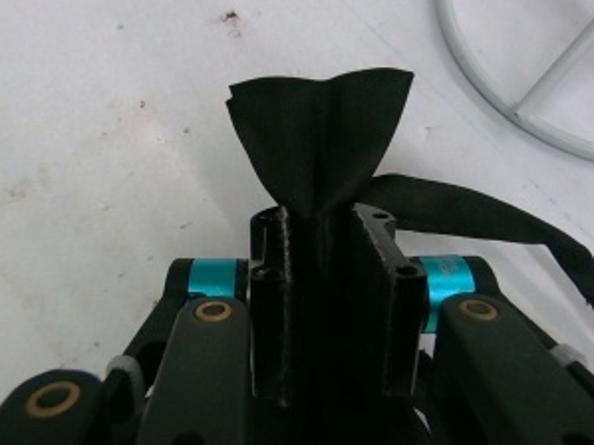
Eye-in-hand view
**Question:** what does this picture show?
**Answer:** it shows a robot-style gripper pinching some black fabric over a marked-up white surface.

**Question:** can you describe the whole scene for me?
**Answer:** a black gripper with shiny teal parts and brass-colored rings is holding a piece of black fabric between its jaws. the fabric fans out above the jaws, and a long strip of it trails off to the right. the surface behind is whitish with some specks and stains, and part of a round white frame shows in the top right corner.

**Question:** Does the point at (358, 291) appear deeper in the image than the point at (531, 108)?
**Answer:** No.

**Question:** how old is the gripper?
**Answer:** i can't tell its age from a photo.

